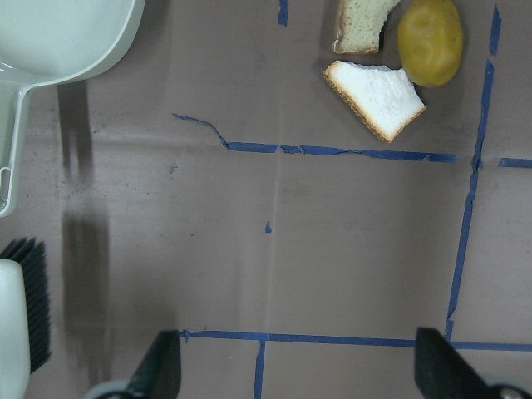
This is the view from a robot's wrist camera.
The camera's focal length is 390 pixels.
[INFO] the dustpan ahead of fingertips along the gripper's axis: 11.3 in.
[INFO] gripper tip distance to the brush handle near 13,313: 10.1 in.
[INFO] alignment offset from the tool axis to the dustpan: 9.7 in left; 7.9 in up.
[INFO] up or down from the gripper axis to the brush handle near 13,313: Down.
